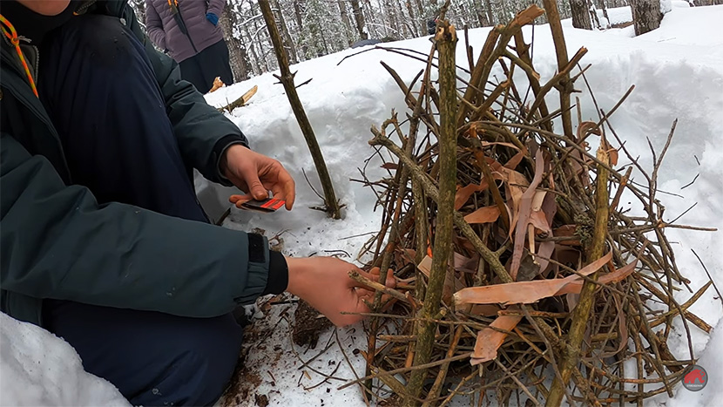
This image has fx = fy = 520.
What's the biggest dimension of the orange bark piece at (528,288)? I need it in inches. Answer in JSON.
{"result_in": 8}

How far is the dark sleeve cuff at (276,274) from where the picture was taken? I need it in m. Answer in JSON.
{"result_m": 0.76}

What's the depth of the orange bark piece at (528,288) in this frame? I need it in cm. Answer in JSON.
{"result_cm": 62}

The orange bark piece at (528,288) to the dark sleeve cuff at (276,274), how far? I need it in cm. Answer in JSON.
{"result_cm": 35}

